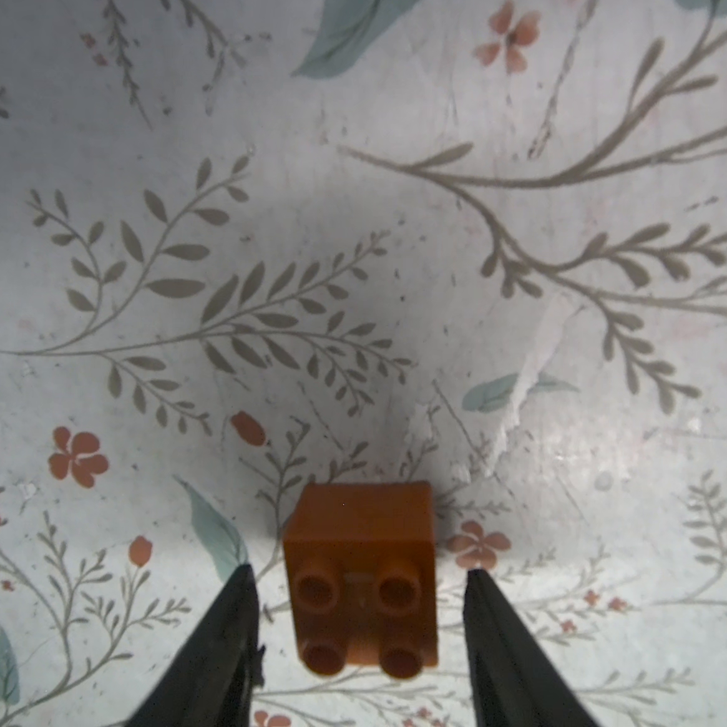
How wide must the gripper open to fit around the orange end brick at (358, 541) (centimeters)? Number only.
2.9

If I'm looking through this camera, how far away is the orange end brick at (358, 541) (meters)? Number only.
0.084

